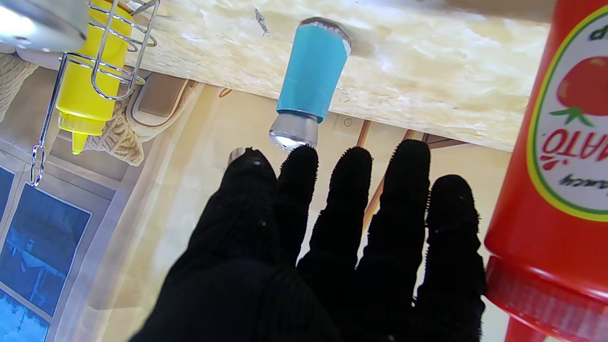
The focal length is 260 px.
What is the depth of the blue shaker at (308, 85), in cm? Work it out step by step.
Real size ≈ 3.8 cm
Edges: (284, 79), (334, 92)
Size in pixels = √((334 - 284)² + (92 - 79)²) = 52 px
Distance from the camera = focal length × real size / size in pixels = 260 × 3.8 / 52 = 19.0 cm
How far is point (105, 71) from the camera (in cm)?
25.8
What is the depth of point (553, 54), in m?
0.100
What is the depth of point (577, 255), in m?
0.081
